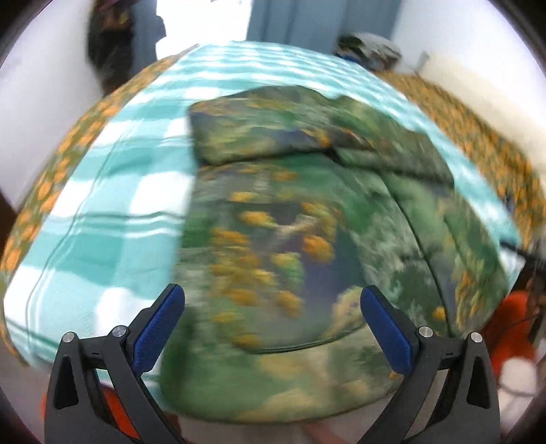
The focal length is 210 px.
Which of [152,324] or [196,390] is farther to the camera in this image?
[196,390]

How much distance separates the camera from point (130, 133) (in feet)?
0.99

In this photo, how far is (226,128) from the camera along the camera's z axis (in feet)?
0.90

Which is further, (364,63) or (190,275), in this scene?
(364,63)

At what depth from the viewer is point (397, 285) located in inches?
6.84

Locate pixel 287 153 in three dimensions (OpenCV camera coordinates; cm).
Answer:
(2.6, -9.8, 26.4)

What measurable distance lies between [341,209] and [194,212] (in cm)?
15.8

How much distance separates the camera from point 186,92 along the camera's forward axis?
421 millimetres

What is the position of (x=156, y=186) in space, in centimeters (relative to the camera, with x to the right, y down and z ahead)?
(-14.2, -5.3, 24.0)

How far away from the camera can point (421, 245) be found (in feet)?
0.69

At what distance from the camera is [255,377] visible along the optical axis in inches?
4.64

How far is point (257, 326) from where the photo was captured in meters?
0.14

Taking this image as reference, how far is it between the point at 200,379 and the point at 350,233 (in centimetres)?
18.7

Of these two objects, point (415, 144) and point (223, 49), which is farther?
point (223, 49)

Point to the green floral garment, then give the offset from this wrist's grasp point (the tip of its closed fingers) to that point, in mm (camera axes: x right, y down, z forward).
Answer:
(273, 239), offset (5, -25, 57)

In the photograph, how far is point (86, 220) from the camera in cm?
19.5

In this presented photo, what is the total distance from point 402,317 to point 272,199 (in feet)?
0.55

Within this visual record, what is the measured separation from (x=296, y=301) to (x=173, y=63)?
3.105 feet

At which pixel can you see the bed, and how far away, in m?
(113, 219), 0.204 m
